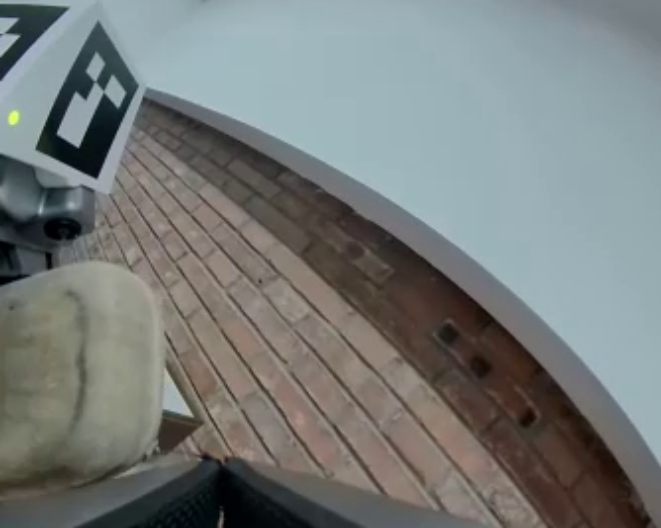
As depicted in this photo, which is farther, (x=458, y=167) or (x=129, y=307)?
(x=458, y=167)

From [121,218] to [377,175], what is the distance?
843mm

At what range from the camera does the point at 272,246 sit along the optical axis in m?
0.690

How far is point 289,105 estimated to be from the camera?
2.447 feet

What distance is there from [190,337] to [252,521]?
24.09 inches

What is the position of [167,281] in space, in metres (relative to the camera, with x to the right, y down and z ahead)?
(-0.411, 0.036, 0.683)

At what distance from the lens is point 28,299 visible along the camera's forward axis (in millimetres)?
69

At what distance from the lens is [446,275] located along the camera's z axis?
1.952 ft

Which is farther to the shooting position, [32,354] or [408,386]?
[408,386]

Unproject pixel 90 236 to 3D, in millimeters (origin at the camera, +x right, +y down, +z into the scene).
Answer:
(-851, -137, 858)

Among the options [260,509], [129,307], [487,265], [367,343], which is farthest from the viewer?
[367,343]

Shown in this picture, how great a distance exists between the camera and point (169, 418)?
0.333 metres

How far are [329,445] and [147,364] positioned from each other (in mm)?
462

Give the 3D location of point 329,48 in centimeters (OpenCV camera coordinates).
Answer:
(3.4, -67.5, 88.8)

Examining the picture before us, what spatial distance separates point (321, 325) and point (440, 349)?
0.218 metres

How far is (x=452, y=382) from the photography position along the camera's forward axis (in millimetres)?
492

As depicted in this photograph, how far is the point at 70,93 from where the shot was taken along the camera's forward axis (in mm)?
90

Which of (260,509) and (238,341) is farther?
(238,341)

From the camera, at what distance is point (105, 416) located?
0.222 ft

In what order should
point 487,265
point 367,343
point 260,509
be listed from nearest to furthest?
point 260,509 → point 487,265 → point 367,343

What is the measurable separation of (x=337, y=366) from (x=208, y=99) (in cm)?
89.6

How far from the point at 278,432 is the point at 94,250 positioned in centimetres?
87.4

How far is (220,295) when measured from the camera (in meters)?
0.640
